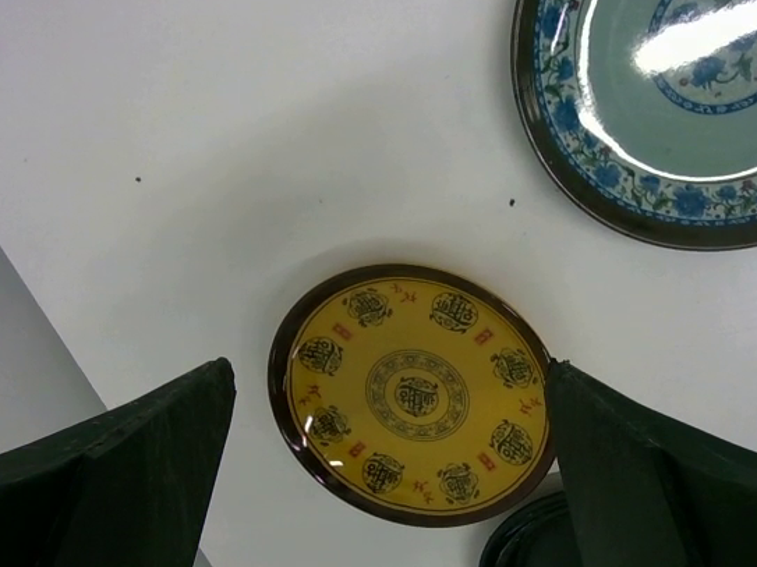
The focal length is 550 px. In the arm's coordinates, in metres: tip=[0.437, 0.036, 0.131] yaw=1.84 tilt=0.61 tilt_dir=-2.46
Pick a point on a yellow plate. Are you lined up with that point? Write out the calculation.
Yellow plate: pixel (404, 374)
Where the gripper would land if lowered vertically: (460, 273)
Error right in the picture ≈ -0.029 m
Error up in the picture ≈ -0.056 m
Picture right, in the arm's axes = (cos(yaw), sin(yaw)) = (cos(1.84), sin(1.84)) = (-0.266, 0.964)
Picture up, in the arm's axes = (-sin(yaw), cos(yaw)) = (-0.964, -0.266)
Move = error right × picture right + error up × picture up = -0.029 × (-0.266, 0.964) + (-0.056) × (-0.964, -0.266) = (0.062, -0.013) m
Goal = tip + move = (0.437, 0.036) + (0.062, -0.013) = (0.499, 0.023) m
Length of the move = √(0.062² + (-0.013)²) = 0.063 m
Lined up (within 0.02 m)? 0.063 ≥ 0.02, so no
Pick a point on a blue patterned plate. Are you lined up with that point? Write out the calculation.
Blue patterned plate: pixel (683, 96)
Where the gripper would land if lowered vertically: (460, 273)
Error right in the picture ≈ 0.084 m
Error up in the picture ≈ 0.075 m
Picture right, in the arm's axes = (cos(yaw), sin(yaw)) = (cos(1.84), sin(1.84)) = (-0.266, 0.964)
Picture up, in the arm's axes = (-sin(yaw), cos(yaw)) = (-0.964, -0.266)
Move = error right × picture right + error up × picture up = 0.084 × (-0.266, 0.964) + 0.075 × (-0.964, -0.266) = (-0.095, 0.061) m
Goal = tip + move = (0.437, 0.036) + (-0.095, 0.061) = (0.342, 0.097) m
Length of the move = √((-0.095)² + 0.061²) = 0.113 m
Lined up (within 0.02 m)? 0.113 ≥ 0.02, so no
